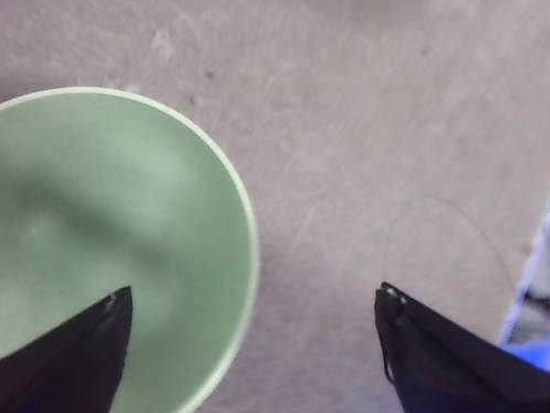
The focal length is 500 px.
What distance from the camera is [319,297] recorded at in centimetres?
32.5

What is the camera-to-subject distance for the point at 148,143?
25.0 centimetres

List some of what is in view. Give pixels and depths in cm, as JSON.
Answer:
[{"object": "green bowl", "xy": [60, 245], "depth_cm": 28.9}]

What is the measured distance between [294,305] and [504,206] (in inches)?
6.46

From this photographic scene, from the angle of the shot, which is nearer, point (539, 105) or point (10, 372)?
point (10, 372)

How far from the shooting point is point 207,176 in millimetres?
236

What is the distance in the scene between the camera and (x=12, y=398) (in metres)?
0.078

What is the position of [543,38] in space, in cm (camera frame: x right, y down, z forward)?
(21.1, -13.3, 40.5)

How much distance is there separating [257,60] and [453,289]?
20.9 cm

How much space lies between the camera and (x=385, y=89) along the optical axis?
37.3 cm

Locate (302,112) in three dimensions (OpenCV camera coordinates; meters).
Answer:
(0.020, -0.067, 0.359)

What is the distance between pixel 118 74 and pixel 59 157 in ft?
0.358

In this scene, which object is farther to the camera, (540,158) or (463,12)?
(463,12)

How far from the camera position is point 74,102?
229mm

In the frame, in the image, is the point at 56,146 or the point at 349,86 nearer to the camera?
the point at 56,146

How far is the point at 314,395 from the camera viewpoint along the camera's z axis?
1.014 feet

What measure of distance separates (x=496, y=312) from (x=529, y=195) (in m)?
0.089

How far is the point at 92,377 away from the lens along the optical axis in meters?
0.105
